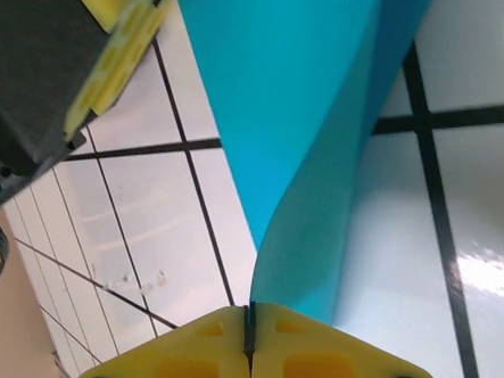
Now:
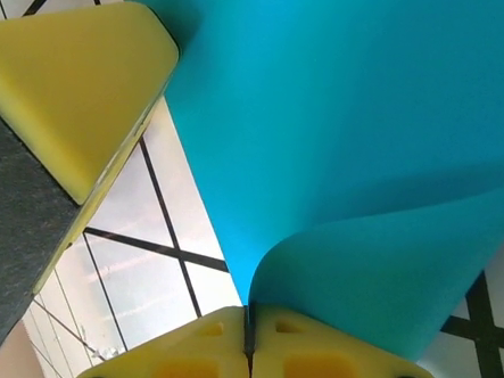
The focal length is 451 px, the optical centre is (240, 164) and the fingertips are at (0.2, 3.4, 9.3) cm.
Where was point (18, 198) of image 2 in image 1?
[60, 26]
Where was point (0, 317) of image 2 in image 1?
[42, 128]
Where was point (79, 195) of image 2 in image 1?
[106, 23]
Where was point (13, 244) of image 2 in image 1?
[54, 65]
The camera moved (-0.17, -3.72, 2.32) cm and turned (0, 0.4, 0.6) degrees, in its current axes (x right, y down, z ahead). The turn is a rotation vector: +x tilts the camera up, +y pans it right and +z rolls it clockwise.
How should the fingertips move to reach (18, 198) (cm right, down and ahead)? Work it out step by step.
Match in image 1: (60, 26)
Lens distortion: small
Without the rotation = (60, 26) rotated by (0, -0.4, -0.6) degrees = (55, 28)
Shift in y = 28 − 198 = -170 px
Pixels from centre = 28 − 164 = -136 px
Depth = (focal length × move down − pixels from centre × move ahead) / shift = (451 × (-3.72) − (-136) × 2.32) / (-170) = (-1677.72 − (-315.52)) / (-170) = -1362.2 / (-170) = 8.0 cm
Right of the camera = (x − centre x) × depth / focal length = (18 − 240) × 8.0 / 451 = -3.9 cm
Down from the camera = (y − centre y) × depth / focal length = (198 − 164) × 8.0 / 451 = 0.6 cm
From the fingertips = (right, down, depth) − fingertips = (-3.9, 0.6, 8.0) − (0.2, 3.4, 9.3) = (-4.1, -2.8, -1.3) cm
Between the fingers? no
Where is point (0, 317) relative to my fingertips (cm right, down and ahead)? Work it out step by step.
Match in image 1: (42, 128)
Lens distortion: small
Without the rotation = (42, 128) rotated by (0, -0.4, -0.6) degrees = (38, 130)
Shift in y = 130 − 317 = -187 px
Pixels from centre = 130 − 164 = -34 px
Depth = (focal length × move down − pixels from centre × move ahead) / shift = (451 × (-3.72) − (-34) × 2.32) / (-187) = (-1677.72 − (-78.88)) / (-187) = -1598.84 / (-187) = 8.5 cm
Right of the camera = (x − centre x) × depth / focal length = (0 − 240) × 8.5 / 451 = -4.5 cm
Down from the camera = (y − centre y) × depth / focal length = (317 − 164) × 8.5 / 451 = 2.9 cm
From the fingertips = (right, down, depth) − fingertips = (-4.5, 2.9, 8.5) − (0.2, 3.4, 9.3) = (-4.7, -0.5, -0.8) cm
Between the fingers? maybe
